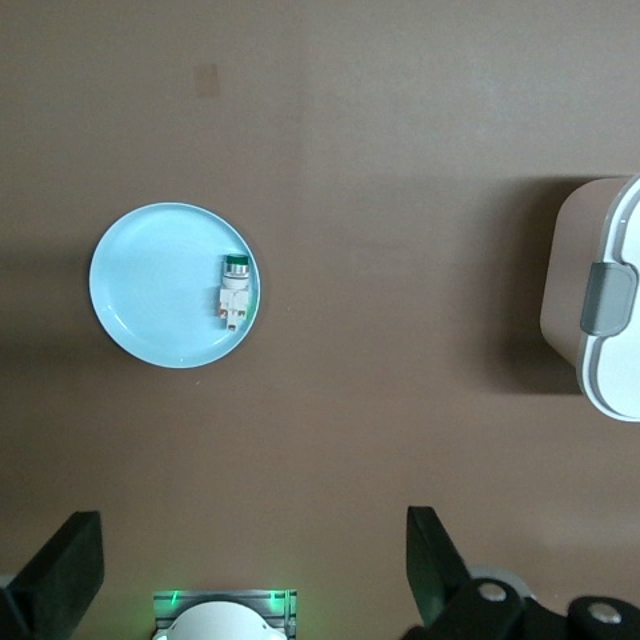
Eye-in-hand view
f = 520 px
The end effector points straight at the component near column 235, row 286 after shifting 48 mm left and 70 mm up.
